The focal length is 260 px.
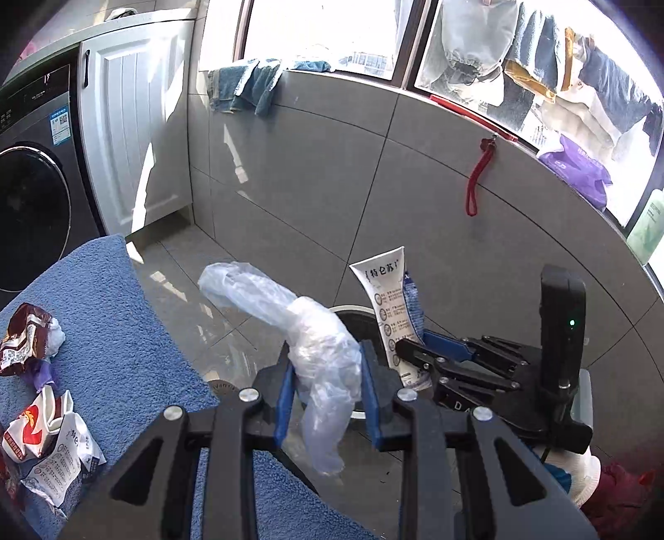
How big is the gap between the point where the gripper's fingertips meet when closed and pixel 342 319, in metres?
0.44

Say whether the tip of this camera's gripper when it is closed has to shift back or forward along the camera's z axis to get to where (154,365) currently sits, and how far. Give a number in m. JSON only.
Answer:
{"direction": "forward", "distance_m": 0.060}

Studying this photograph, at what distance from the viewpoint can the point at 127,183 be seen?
648 mm

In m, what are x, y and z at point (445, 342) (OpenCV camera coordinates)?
(0.106, 0.056, 0.209)

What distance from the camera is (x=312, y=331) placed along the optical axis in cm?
10.5

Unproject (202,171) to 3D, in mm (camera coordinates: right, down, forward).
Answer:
(-467, -403, 800)

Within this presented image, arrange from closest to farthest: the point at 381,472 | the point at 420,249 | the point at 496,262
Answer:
the point at 496,262 < the point at 420,249 < the point at 381,472

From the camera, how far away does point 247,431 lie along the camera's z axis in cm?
6.3

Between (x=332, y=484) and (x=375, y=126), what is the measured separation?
2.593 ft

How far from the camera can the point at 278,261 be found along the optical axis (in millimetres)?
771

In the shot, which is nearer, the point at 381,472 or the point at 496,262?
the point at 496,262

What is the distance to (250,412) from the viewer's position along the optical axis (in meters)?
0.07

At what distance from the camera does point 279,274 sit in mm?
806

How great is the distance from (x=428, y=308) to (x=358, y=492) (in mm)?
504

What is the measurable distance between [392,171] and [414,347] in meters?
0.32

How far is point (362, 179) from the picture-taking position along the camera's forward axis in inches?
17.77

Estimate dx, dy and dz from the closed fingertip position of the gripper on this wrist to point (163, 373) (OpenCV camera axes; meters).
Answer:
(-0.153, 0.051, 0.059)

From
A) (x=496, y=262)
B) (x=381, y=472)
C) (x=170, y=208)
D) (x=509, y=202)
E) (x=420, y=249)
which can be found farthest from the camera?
(x=170, y=208)

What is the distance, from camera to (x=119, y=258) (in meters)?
0.27

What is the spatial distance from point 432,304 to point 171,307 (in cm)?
78.9

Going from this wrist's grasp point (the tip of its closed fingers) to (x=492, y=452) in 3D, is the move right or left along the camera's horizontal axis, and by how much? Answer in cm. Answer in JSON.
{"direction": "right", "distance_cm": 4.5}

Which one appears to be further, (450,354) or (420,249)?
(420,249)

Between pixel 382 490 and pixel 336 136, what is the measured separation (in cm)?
83.7

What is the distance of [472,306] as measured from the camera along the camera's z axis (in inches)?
17.31

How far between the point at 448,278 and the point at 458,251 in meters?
0.06

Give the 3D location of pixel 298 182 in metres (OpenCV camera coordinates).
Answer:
(-0.070, -0.225, 0.553)

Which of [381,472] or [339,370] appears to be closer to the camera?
[339,370]
